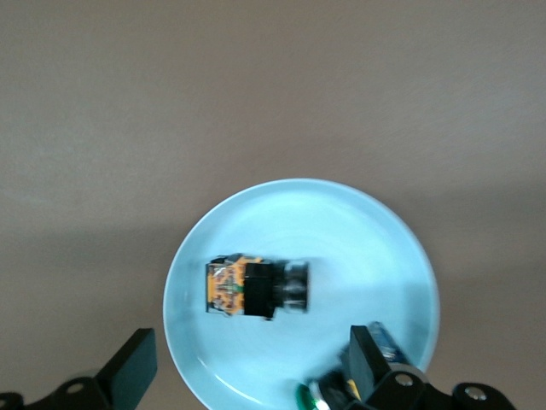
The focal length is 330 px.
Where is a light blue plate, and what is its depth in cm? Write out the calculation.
Position in the image: (240, 362)
Edge pixels: (165, 330), (423, 252)
Apparent span = √((423 - 165)² + (330 - 252)²) = 270 px
True span ≈ 17.9 cm
Depth = focal length · true span / apparent span = 330 · 17.9 / 270 = 21.9 cm
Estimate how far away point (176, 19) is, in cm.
22.6
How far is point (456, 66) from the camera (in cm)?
22.2
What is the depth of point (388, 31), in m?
0.222
